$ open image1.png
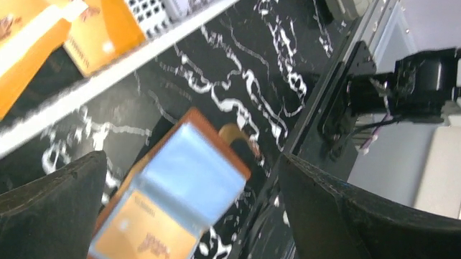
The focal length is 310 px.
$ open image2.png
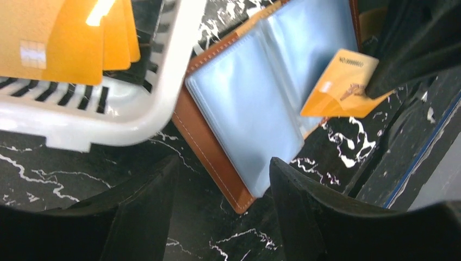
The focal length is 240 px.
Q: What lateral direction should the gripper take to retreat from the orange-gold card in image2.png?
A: Left
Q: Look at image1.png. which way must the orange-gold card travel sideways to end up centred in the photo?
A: Right
